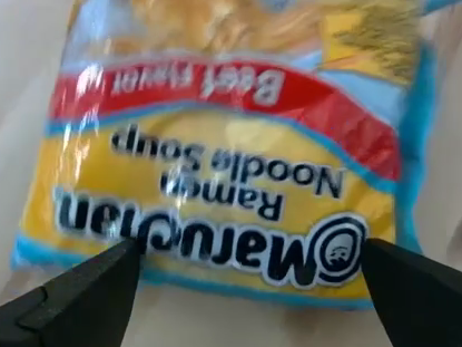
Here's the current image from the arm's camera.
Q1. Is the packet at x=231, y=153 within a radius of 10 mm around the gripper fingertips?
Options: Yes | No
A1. No

